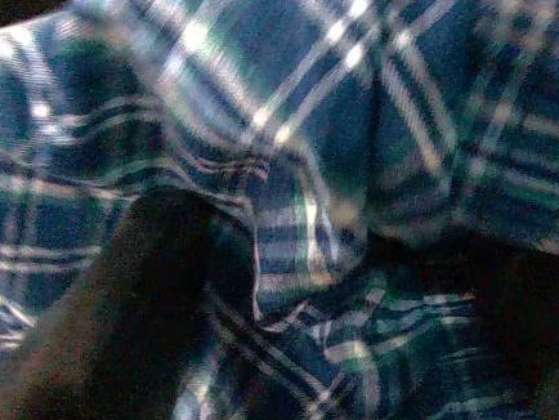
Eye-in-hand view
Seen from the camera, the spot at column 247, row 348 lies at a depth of 9 centimetres.
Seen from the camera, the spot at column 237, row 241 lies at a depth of 8 centimetres.
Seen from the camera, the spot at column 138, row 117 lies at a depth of 8 centimetres.
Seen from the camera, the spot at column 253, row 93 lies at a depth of 7 centimetres.
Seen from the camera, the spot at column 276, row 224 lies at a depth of 8 centimetres.
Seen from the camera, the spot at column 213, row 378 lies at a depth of 9 centimetres.
